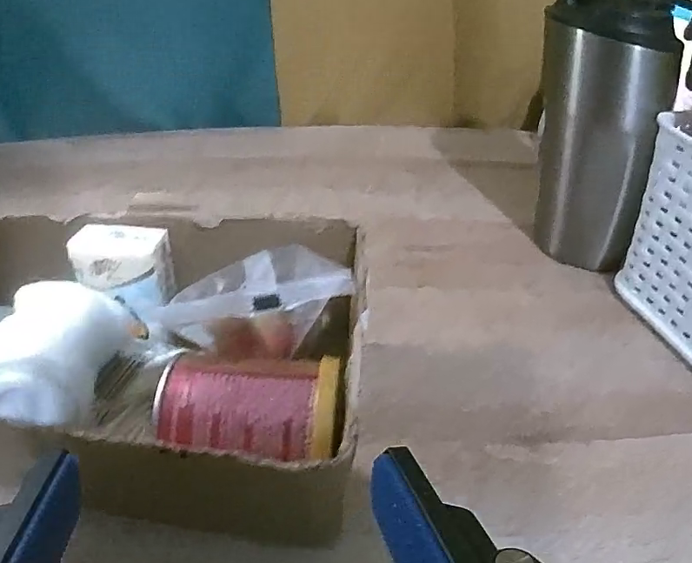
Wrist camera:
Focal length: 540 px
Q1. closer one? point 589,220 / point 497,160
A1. Point 589,220 is the nearer one.

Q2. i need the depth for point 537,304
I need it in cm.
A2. About 30.8 centimeters.

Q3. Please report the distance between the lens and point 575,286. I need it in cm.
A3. 32.2 centimeters, roughly.

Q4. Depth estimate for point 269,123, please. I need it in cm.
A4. 50.6 centimeters or so.

